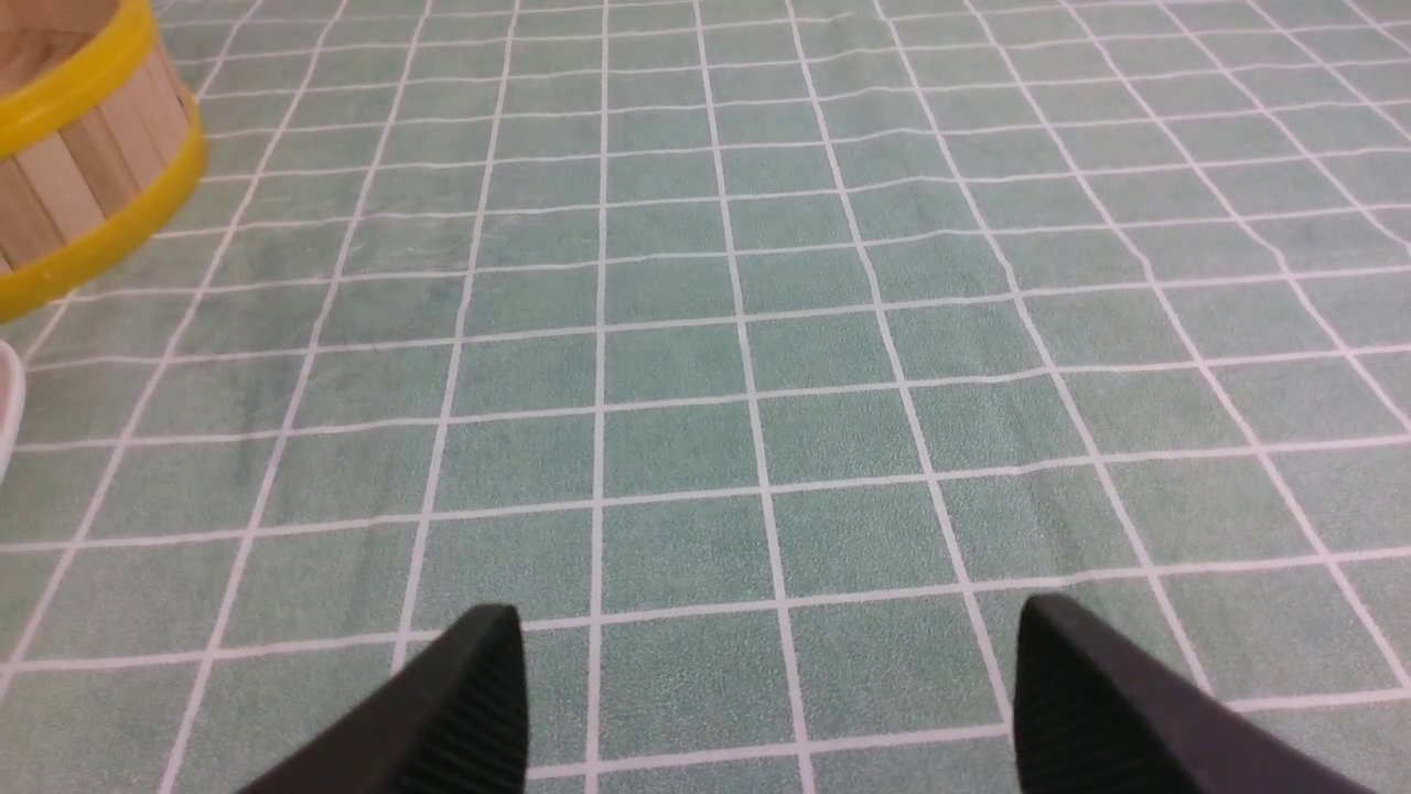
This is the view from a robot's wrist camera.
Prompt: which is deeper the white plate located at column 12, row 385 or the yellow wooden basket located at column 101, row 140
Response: The yellow wooden basket.

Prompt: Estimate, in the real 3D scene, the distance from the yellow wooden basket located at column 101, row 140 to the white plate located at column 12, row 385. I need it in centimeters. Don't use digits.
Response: Twelve centimetres.

